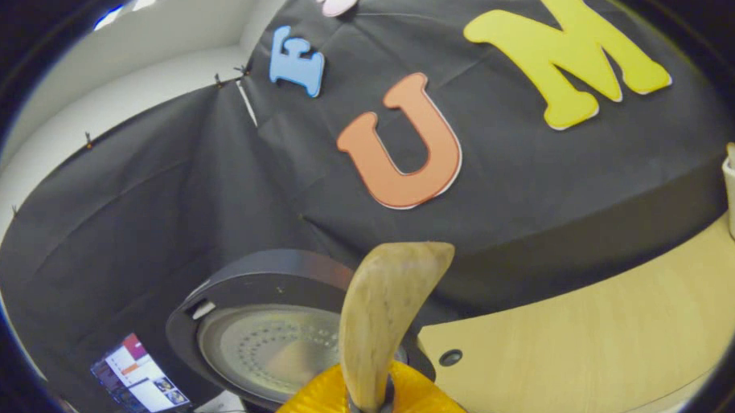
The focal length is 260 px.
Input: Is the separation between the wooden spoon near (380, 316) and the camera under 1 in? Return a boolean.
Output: false
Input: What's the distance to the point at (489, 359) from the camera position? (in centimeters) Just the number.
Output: 38.4
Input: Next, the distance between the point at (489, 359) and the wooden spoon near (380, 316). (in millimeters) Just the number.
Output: 472
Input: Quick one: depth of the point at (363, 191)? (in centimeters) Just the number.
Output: 74.7
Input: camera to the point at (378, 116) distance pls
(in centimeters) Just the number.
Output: 64.8
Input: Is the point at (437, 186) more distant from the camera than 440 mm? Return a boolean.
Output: true
